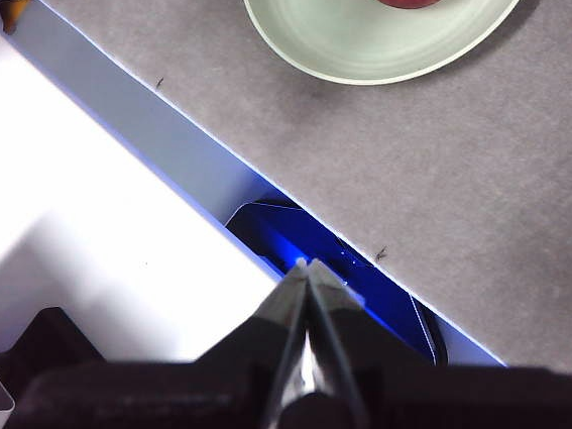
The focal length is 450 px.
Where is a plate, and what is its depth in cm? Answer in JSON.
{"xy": [311, 6], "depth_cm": 33.5}
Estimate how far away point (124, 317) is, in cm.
35.1
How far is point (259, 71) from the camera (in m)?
0.341
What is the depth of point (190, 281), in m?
0.338
